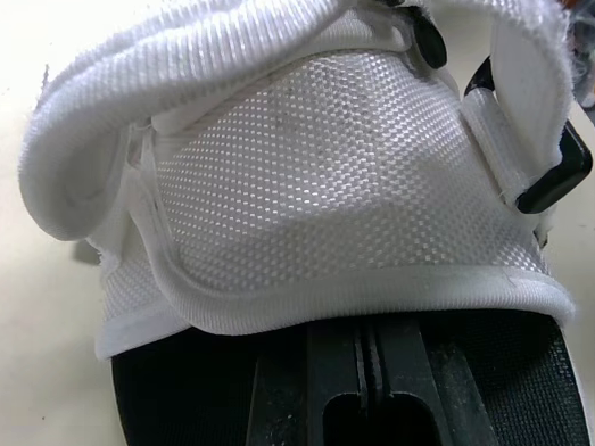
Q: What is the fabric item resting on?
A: It is resting on a pale, off-white surface.
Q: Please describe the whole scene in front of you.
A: A white woven fabric item with rounded, bound edges fills most of the view, with a thick white strap looping over its top and black plastic buckle parts near the upper right. Below its edge is black material, with a dark gripper-like part reaching in from the bottom. The surface around it is pale, and some blurry clutter shows at the top right corner.
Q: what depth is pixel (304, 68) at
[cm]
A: Roughly 8.1 centimetres.
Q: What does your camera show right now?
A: It shows a close-up of a white and black woven fabric item, like a bag or pouch, with white straps and black buckles, on a pale surface.
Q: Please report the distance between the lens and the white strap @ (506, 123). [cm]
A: Roughly 8.5 centimetres.
